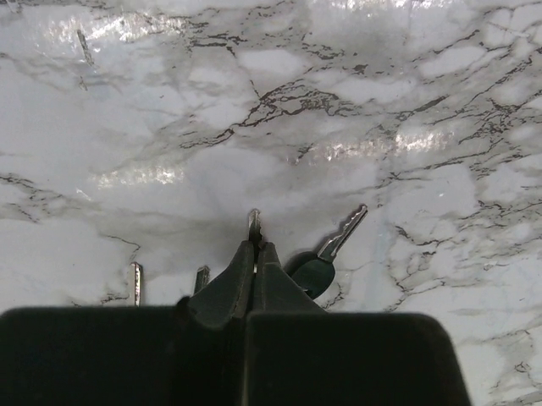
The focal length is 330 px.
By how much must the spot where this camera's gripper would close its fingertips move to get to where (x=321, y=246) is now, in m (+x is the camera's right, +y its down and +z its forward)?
(0.029, 0.000, 0.007)

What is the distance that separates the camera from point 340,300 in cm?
17.4

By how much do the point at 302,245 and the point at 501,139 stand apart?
97 mm

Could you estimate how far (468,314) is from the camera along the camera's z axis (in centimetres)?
18.8

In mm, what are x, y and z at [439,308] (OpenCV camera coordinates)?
(92, 57, 184)

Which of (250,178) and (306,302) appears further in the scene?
(250,178)

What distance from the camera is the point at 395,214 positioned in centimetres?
15.2

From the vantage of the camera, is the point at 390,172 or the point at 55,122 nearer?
the point at 55,122

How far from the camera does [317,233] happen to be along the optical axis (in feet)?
0.500

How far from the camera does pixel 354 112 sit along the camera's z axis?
0.128m

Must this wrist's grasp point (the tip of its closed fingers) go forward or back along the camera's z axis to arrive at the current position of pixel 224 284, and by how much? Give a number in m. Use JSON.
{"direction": "back", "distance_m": 0.055}

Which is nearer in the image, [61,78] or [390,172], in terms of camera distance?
[61,78]

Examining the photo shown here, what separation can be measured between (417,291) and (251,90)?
133 mm

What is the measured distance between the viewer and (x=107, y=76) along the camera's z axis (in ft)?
0.373

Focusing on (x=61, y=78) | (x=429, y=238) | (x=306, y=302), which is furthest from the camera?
(x=429, y=238)

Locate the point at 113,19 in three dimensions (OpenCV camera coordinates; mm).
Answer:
(-52, -61, 106)

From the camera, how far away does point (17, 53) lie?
0.108 m

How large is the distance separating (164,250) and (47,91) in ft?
0.247

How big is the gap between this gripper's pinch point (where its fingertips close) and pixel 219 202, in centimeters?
2.8

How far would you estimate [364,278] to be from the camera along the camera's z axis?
0.551ft

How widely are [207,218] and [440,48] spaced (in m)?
0.112

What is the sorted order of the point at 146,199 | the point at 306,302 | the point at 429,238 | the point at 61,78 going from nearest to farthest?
1. the point at 306,302
2. the point at 61,78
3. the point at 146,199
4. the point at 429,238

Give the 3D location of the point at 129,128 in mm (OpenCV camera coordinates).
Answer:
(-53, -29, 123)

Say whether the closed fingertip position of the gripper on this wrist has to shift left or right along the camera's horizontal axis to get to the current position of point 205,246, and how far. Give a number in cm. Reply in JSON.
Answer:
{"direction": "left", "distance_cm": 2.4}

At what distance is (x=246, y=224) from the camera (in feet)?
0.481

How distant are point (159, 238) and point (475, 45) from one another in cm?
14.6

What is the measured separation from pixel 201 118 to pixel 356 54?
61mm
